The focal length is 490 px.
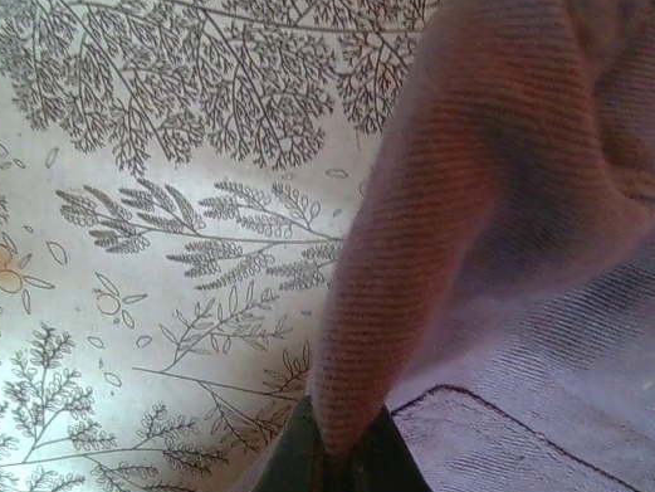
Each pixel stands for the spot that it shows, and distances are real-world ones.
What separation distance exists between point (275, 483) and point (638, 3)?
14.5 centimetres

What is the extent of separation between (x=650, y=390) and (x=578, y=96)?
0.099 metres

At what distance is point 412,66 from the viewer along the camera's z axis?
13.0cm

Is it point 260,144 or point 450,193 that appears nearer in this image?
point 450,193

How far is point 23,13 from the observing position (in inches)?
5.71

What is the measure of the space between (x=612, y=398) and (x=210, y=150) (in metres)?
0.150

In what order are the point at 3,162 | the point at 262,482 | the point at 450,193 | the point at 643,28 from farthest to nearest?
the point at 3,162, the point at 643,28, the point at 450,193, the point at 262,482

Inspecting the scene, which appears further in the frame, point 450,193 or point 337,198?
point 337,198

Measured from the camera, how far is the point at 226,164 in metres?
0.151

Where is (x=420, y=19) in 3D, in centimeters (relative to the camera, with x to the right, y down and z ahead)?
(2.6, -6.2, 13.5)

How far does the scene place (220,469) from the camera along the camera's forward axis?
0.180m

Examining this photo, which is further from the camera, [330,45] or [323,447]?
[330,45]

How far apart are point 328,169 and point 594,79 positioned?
0.253 feet

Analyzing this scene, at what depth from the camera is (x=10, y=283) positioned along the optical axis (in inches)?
6.64

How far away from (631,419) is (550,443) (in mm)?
27

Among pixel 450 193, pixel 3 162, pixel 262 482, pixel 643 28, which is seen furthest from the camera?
pixel 3 162

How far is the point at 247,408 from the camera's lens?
0.172m

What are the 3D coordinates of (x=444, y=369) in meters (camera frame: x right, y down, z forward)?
(0.038, 0.040, 0.158)

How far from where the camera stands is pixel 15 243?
0.540 feet

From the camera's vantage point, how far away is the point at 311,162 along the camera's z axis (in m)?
0.148

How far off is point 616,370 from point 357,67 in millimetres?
122

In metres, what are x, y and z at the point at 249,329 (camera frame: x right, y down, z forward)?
(-0.026, 0.028, 0.164)

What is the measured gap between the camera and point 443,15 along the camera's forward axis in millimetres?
128
